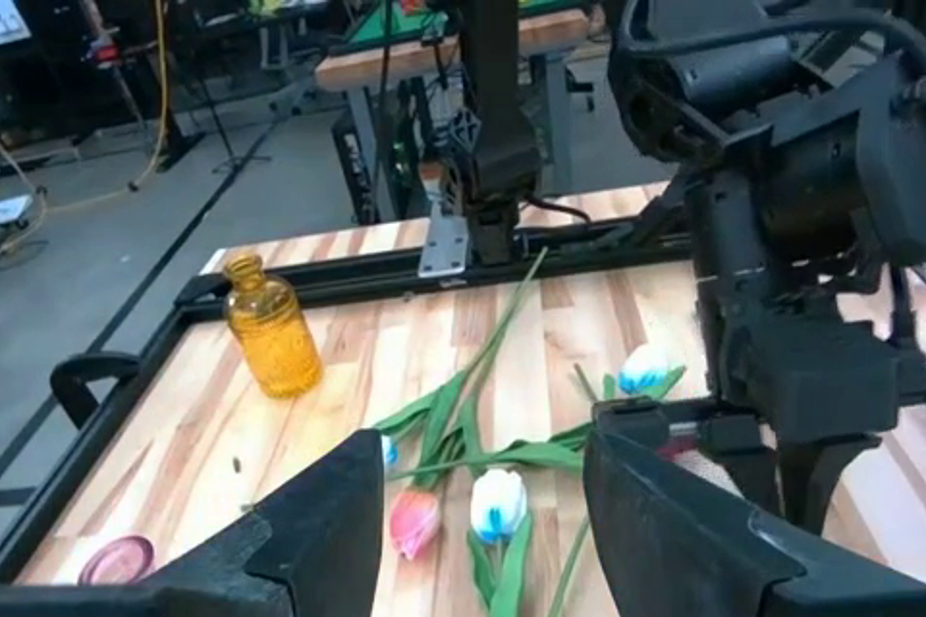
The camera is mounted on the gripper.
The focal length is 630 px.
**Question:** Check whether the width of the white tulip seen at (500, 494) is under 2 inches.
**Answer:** yes

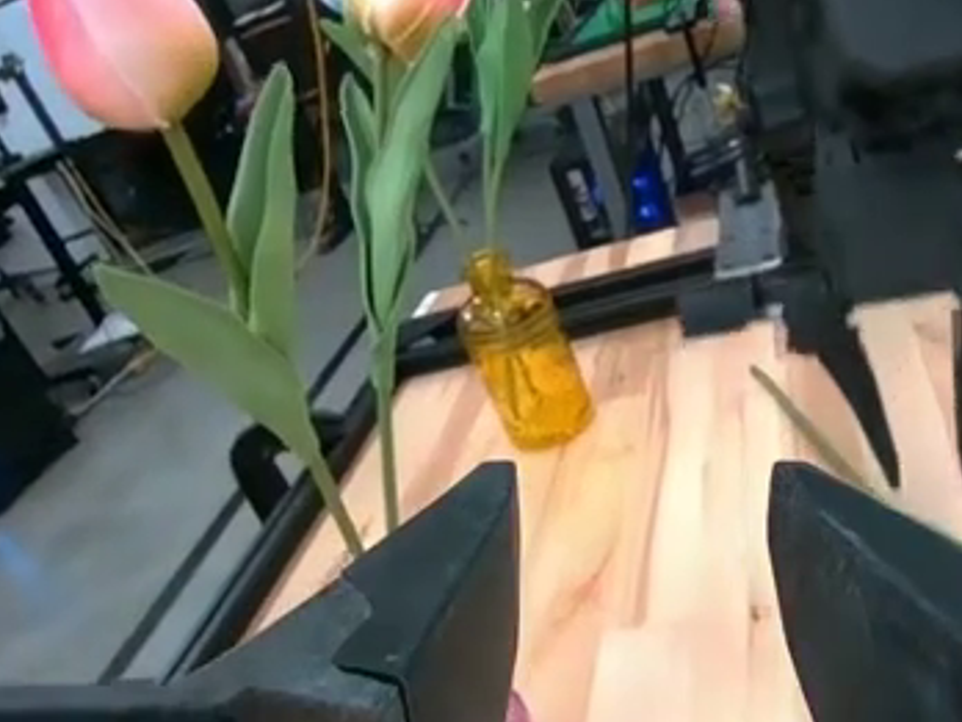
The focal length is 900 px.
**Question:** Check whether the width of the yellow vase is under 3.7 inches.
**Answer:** yes

